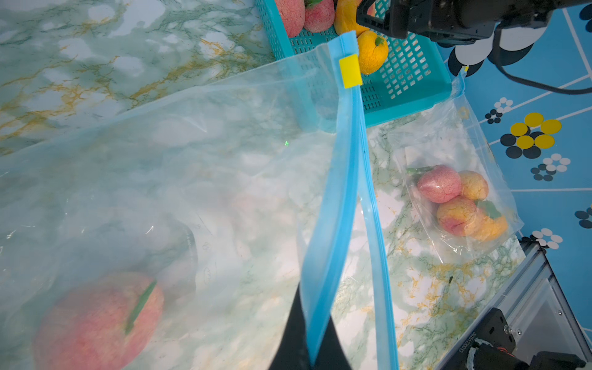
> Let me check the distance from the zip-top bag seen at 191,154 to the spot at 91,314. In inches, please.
7.1 inches
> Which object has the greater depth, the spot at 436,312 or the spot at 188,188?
The spot at 436,312
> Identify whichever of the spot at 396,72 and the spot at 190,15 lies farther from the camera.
The spot at 396,72
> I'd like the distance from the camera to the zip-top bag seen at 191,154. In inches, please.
10.9 inches
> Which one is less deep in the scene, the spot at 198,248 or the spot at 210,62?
The spot at 198,248
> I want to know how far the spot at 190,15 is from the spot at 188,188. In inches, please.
9.9 inches
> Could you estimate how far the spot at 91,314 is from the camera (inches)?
8.0 inches
